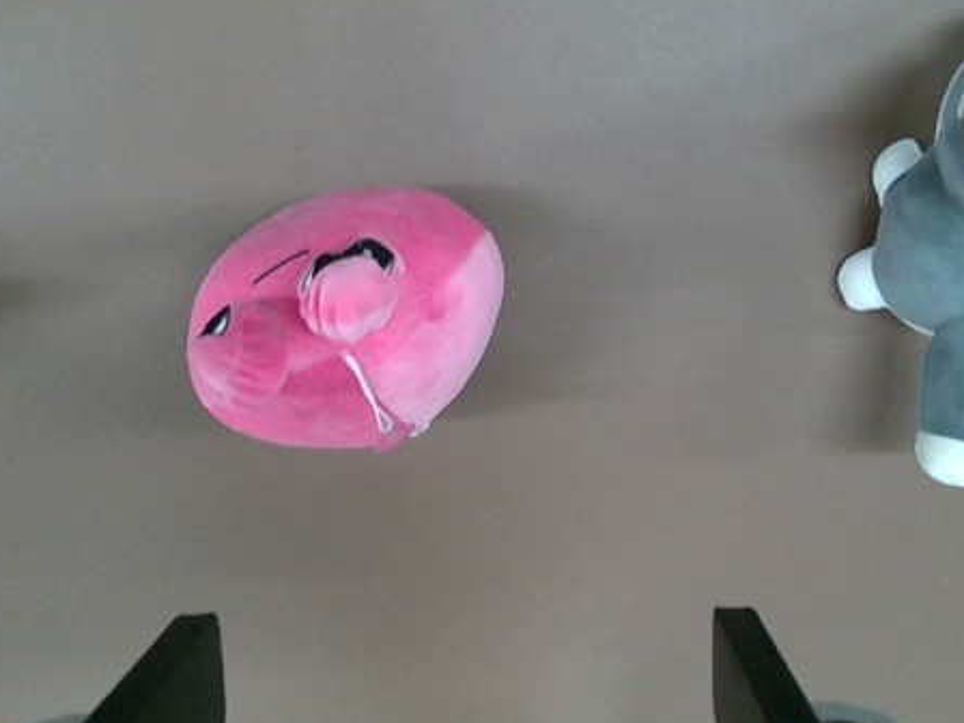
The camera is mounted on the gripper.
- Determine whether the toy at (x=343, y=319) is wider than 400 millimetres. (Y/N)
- N
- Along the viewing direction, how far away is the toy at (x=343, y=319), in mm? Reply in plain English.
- Estimated at 371 millimetres.
